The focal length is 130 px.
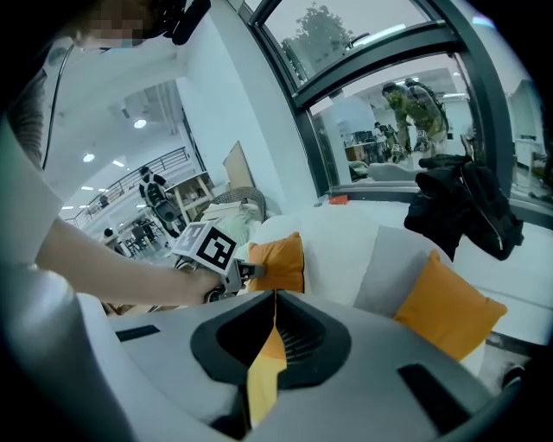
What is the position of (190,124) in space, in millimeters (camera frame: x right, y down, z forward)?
(-1763, -2038, 1988)

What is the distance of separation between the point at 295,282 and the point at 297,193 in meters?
0.57

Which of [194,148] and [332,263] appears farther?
[194,148]

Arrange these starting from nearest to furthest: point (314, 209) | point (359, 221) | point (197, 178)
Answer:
point (359, 221)
point (314, 209)
point (197, 178)

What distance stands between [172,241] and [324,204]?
2848 mm

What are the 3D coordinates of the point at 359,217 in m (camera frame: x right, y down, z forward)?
(0.249, -0.021, 0.352)

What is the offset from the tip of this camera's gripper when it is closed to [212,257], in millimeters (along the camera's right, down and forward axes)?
(-86, -4, 69)

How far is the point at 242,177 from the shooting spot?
1.08m

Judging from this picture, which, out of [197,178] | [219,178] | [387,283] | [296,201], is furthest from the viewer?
[219,178]

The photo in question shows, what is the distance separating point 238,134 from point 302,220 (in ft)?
2.59

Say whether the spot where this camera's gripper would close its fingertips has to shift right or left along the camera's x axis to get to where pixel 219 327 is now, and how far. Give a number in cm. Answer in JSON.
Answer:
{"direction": "left", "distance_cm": 2.0}

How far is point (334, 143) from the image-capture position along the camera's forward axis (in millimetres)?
839

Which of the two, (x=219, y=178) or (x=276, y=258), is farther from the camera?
(x=219, y=178)

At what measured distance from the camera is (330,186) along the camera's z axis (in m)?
0.85

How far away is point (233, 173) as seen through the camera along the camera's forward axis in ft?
3.99

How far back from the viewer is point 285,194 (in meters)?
0.71

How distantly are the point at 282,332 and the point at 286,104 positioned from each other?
3.137 ft

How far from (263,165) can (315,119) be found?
48.8 cm

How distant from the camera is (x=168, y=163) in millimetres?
4726

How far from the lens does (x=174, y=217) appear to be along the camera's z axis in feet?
6.75

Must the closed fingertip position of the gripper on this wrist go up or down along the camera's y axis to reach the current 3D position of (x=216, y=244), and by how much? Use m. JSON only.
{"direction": "up", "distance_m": 0.022}

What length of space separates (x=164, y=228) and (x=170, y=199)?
56.6 centimetres

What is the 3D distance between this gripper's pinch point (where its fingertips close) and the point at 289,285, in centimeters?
21.0

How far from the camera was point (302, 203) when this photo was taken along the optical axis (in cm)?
78.4

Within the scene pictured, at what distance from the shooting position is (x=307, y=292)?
0.40 m

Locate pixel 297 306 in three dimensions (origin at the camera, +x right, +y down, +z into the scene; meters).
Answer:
(0.013, 0.052, 0.073)

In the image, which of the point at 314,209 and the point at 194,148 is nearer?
the point at 314,209
